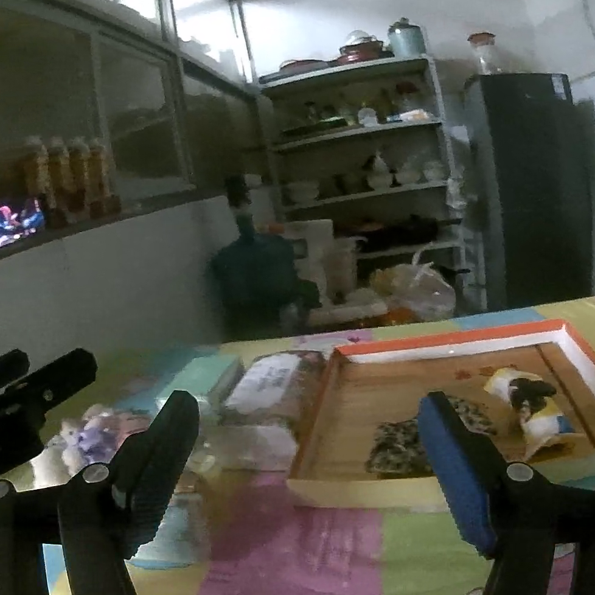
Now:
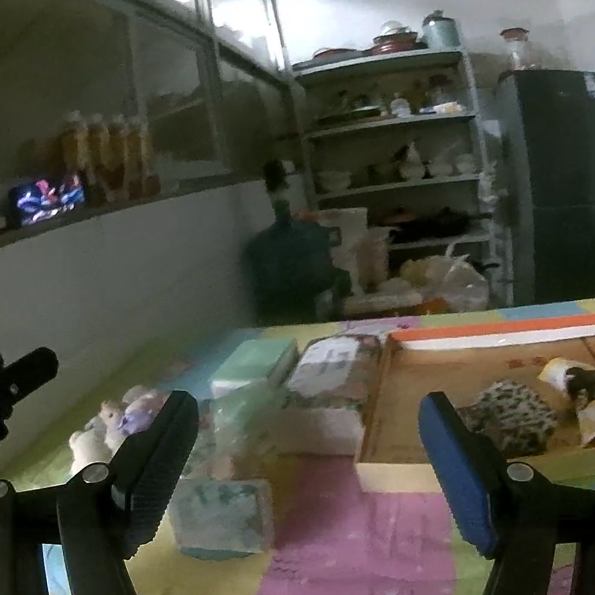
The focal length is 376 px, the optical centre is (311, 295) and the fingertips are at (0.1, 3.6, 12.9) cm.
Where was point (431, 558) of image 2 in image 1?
[358, 573]
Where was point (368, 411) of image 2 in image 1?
[302, 428]
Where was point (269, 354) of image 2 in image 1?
[213, 372]
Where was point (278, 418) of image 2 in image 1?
[216, 435]
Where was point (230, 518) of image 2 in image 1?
[166, 531]
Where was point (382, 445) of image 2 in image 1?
[320, 460]
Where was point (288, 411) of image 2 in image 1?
[224, 428]
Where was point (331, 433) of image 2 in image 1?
[264, 449]
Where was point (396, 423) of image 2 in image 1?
[336, 438]
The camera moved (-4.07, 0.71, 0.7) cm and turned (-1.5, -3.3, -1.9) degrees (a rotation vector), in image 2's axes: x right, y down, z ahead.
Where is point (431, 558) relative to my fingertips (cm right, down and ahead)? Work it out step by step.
In image 1: (358, 573)
Lens distortion: too large to triangulate
Depth ≈ 18.9 cm
Right of the camera ≈ 7.7 cm
Down from the camera ≈ 16.9 cm
From the fingertips = (right, down, depth) − fingertips = (7.7, 16.9, 18.9) − (0.1, 3.6, 12.9) = (7.6, 13.3, 6.0) cm
If I closed now, would that point be between the fingertips? no
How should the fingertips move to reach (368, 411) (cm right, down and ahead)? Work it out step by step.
In image 1: (302, 428)
Lens distortion: small
With the camera's turn undone = (302, 428) rotated by (1.5, 3.3, 1.9) degrees = (319, 417)
Disparity in x = 319 − 368 = -49 px
Pixels from centre = 319 − 311 = 8 px
Depth = (focal length × move right − pixels from centre × move ahead) / disparity = (376 × (-4.07) − 8 × 0.7) / (-49) = (-1530.32 − 5.6) / (-49) = -1535.92 / (-49) = 31.3 cm
Right of the camera ≈ 5.0 cm
Down from the camera ≈ 10.1 cm
From the fingertips = (right, down, depth) − fingertips = (5.0, 10.1, 31.3) − (0.1, 3.6, 12.9) = (4.9, 6.5, 18.4) cm
If I closed now, would that point be between the fingertips? no
